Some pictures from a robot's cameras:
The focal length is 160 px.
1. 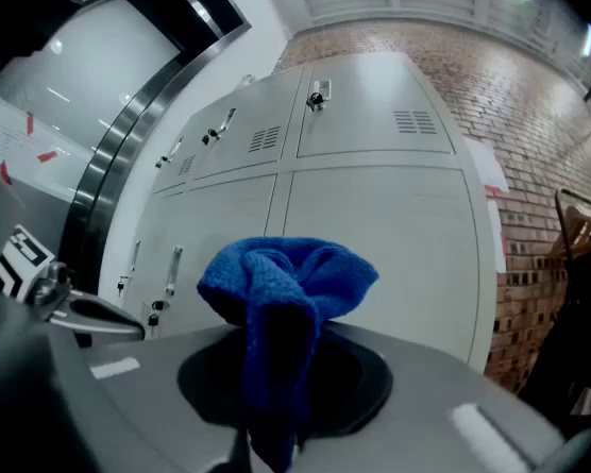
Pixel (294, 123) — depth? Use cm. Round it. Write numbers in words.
twenty-nine centimetres

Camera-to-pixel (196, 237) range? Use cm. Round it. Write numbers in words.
thirty centimetres

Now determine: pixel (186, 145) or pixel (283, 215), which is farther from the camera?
pixel (186, 145)

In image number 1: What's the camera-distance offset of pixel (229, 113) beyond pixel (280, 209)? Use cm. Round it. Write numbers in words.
eighteen centimetres

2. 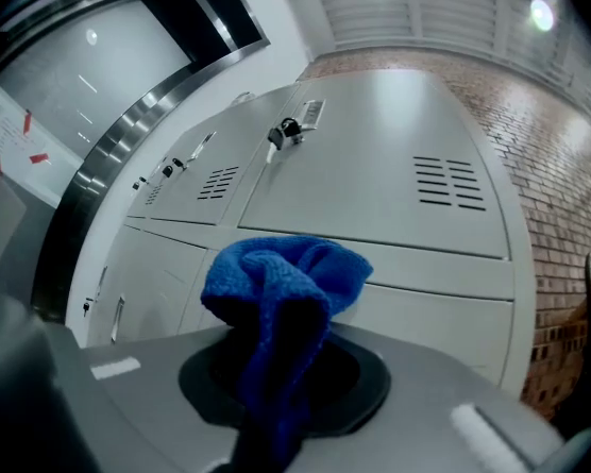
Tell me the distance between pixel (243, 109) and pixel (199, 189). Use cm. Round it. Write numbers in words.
thirty centimetres

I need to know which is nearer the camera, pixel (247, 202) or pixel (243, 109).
pixel (247, 202)

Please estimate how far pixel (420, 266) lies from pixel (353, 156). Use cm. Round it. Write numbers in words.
twelve centimetres

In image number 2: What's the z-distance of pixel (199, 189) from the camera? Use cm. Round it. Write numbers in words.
twenty-four centimetres

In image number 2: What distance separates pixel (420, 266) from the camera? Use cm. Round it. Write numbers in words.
nine centimetres

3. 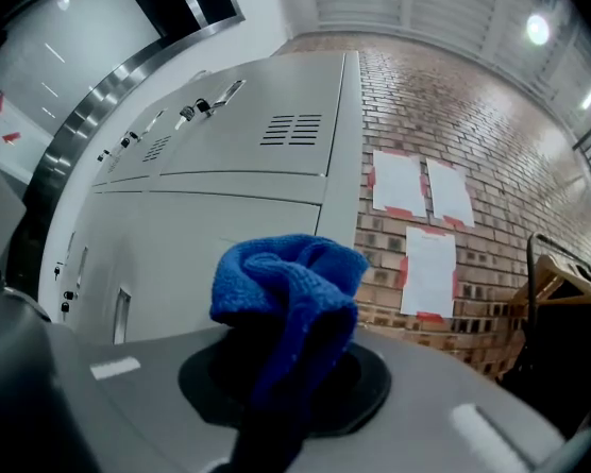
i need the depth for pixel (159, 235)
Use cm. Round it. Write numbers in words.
sixteen centimetres

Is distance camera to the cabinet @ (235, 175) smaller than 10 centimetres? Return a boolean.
false

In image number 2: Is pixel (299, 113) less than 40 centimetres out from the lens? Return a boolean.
true

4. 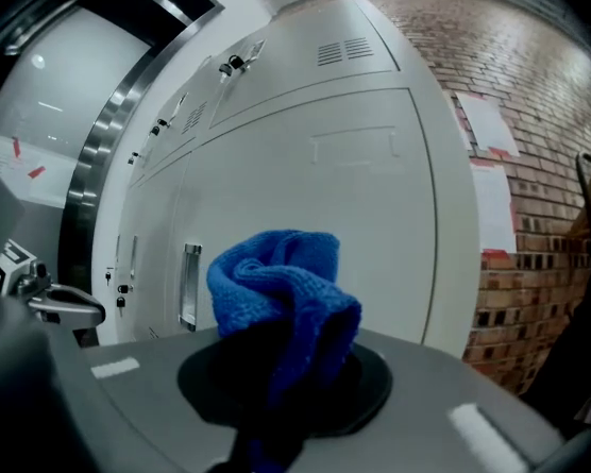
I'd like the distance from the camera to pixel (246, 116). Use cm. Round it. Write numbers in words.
seventeen centimetres

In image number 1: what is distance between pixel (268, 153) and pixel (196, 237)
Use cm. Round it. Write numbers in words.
twenty-two centimetres

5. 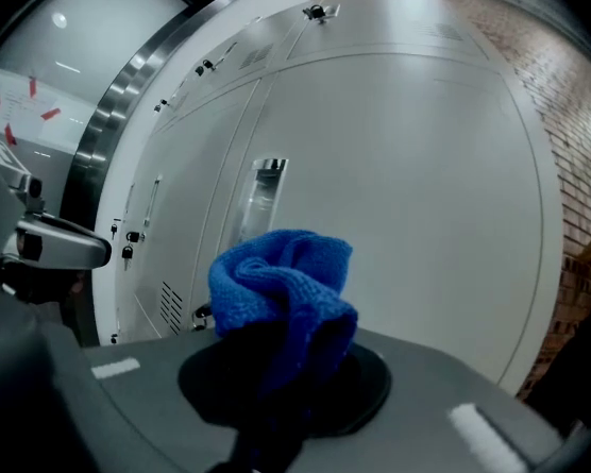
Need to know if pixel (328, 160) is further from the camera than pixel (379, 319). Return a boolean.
true

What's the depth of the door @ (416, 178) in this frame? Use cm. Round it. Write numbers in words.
nine centimetres

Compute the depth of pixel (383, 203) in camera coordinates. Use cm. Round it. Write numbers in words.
nine centimetres

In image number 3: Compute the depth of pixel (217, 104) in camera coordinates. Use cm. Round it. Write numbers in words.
twenty-four centimetres

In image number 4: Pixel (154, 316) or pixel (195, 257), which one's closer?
pixel (195, 257)

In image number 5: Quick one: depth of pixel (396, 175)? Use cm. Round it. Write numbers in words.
nine centimetres

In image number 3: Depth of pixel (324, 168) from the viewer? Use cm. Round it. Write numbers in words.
fourteen centimetres

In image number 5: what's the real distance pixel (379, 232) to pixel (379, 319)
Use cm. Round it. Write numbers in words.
five centimetres

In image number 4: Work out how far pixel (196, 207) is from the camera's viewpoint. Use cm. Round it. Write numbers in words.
eighteen centimetres

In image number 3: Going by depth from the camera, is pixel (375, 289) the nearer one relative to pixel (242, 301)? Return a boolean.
false

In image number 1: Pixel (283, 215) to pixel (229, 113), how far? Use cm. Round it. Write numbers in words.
forty-six centimetres

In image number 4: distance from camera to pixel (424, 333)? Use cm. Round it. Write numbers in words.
seven centimetres

